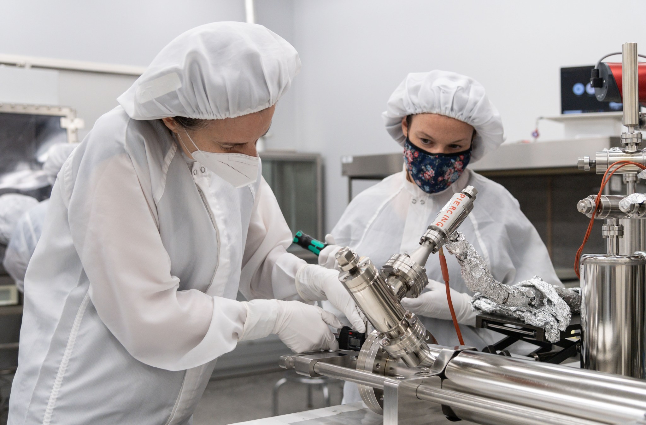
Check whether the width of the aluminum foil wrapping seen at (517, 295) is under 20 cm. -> yes
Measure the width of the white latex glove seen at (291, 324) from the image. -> about 8 cm
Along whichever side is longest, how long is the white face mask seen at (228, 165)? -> about 16 cm
